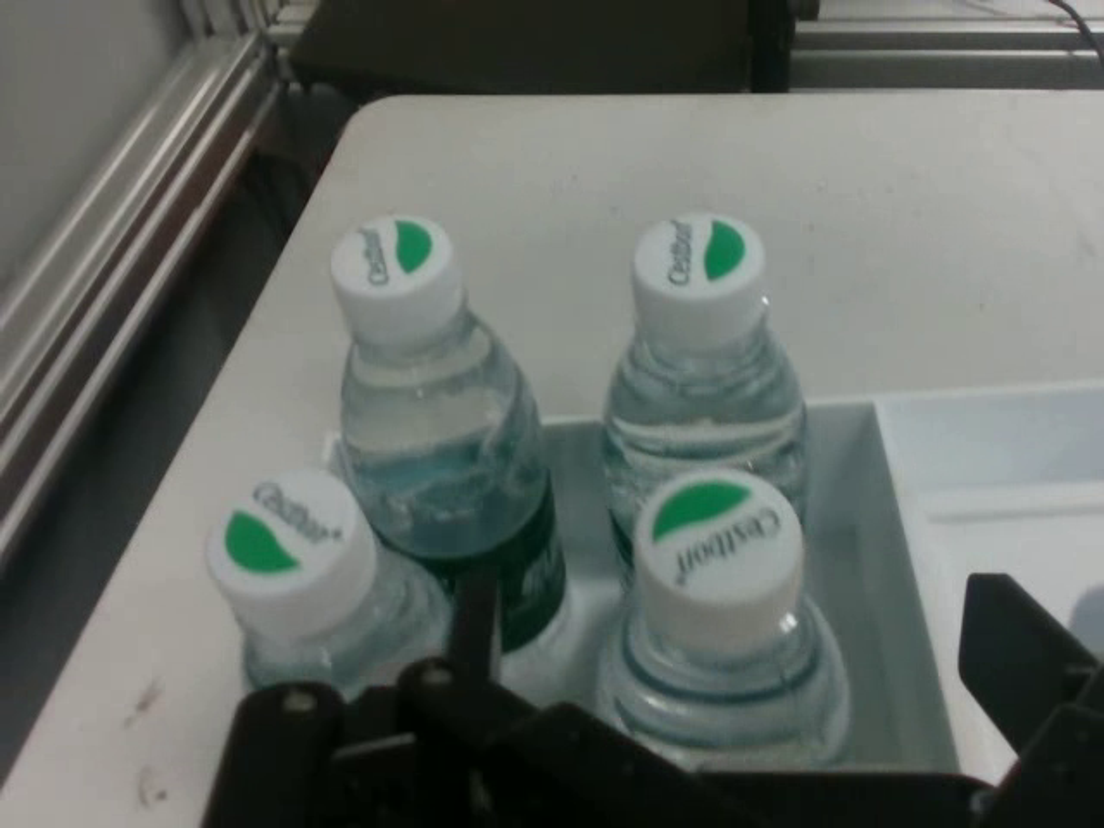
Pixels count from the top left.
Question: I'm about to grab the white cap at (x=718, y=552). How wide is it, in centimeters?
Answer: I'd estimate 3.1 cm.

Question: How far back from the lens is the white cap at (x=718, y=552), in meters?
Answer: 0.194 m or so.

